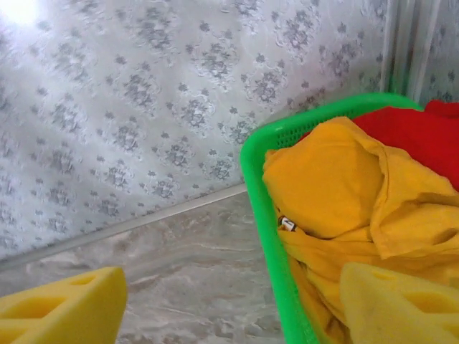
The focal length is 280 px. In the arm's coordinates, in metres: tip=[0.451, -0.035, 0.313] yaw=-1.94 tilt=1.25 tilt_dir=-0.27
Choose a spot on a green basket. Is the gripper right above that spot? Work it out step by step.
Green basket: pixel (259, 201)
Spot straight below the gripper: below the picture
Error right in the picture ~ -0.020 m
Error up in the picture ~ 0.188 m
Picture right, in the arm's axes = (cos(yaw), sin(yaw)) = (cos(-1.94), sin(-1.94)) = (-0.361, -0.933)
Picture up, in the arm's axes = (-sin(yaw), cos(yaw)) = (0.933, -0.361)
Move = error right * picture right + error up * picture up = -0.020 * (-0.361, -0.933) + 0.188 * (0.933, -0.361) = (0.183, -0.049) m
Goal = tip + move = (0.451, -0.035) + (0.183, -0.049) = (0.634, -0.084) m
Distance to move = sqrt(0.183**2 + (-0.049)**2) = 0.189 m
Lined up (within 0.02 m)? 0.189 >= 0.02, so no
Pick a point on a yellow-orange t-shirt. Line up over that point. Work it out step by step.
Yellow-orange t-shirt: pixel (330, 180)
Spot straight below the gripper: below the picture
Error right in the picture ~ 0.068 m
Error up in the picture ~ 0.186 m
Picture right, in the arm's axes = (cos(yaw), sin(yaw)) = (cos(-1.94), sin(-1.94)) = (-0.361, -0.933)
Picture up, in the arm's axes = (-sin(yaw), cos(yaw)) = (0.933, -0.361)
Move = error right * picture right + error up * picture up = 0.068 * (-0.361, -0.933) + 0.186 * (0.933, -0.361) = (0.149, -0.131) m
Goal = tip + move = (0.451, -0.035) + (0.149, -0.131) = (0.600, -0.166) m
Distance to move = sqrt(0.149**2 + (-0.131)**2) = 0.198 m
Lined up already (within 0.02 m)? 0.198 >= 0.02, so no
